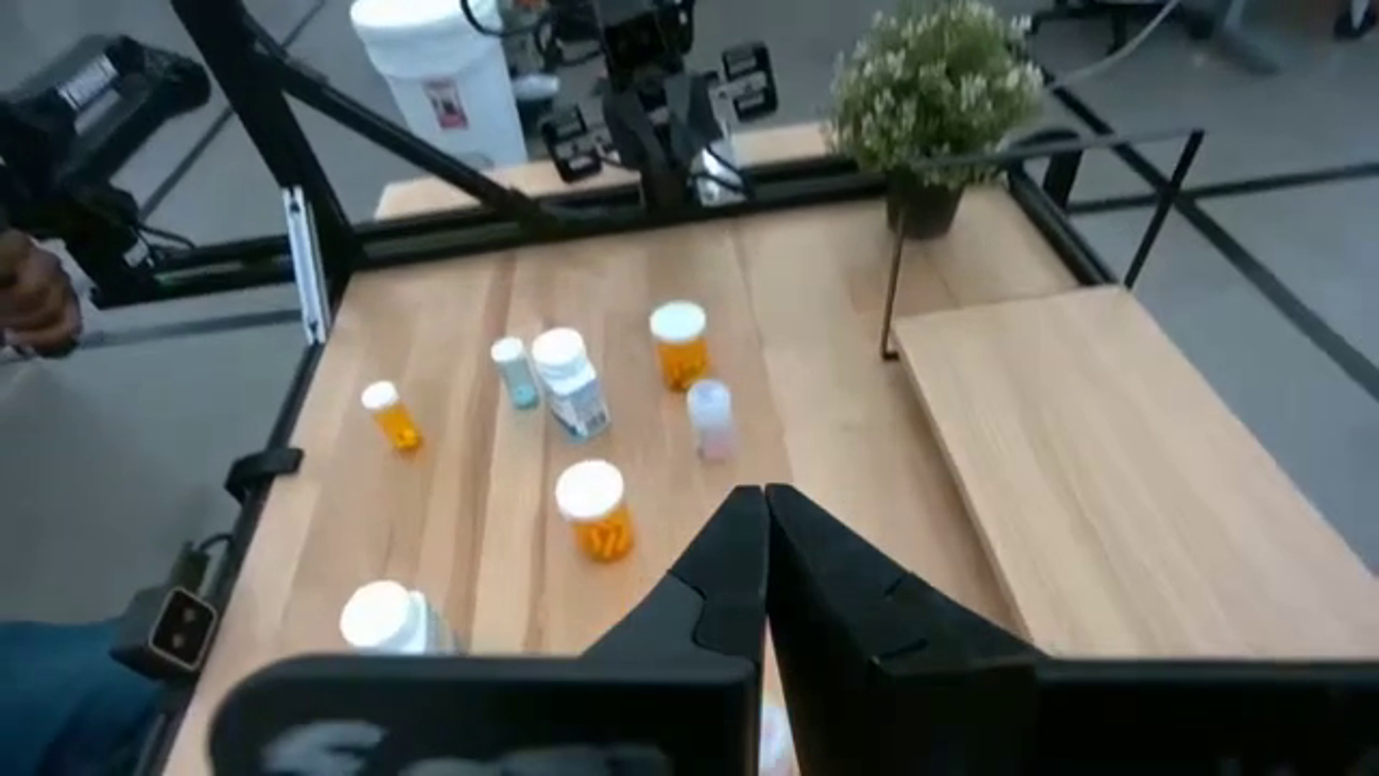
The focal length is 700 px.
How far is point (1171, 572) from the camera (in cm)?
39.9
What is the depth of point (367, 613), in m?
0.39
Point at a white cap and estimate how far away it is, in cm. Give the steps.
Pixel: (591, 481)
Edges: (556, 490), (623, 490)
Apparent size = 623 − 556 = 67 px
Physical size ≈ 4.4 cm
Depth = focal length × physical size / apparent size = 700 × 4.4 / 67 = 46.0 cm
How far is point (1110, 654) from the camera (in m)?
0.37
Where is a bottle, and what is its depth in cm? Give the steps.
Pixel: (567, 373)
Edges: (553, 331), (588, 437)
Apparent size = √((588 − 553)² + (437 − 331)²) = 112 px
Physical size ≈ 9.0 cm
Depth = focal length × physical size / apparent size = 700 × 9.0 / 112 = 56.2 cm
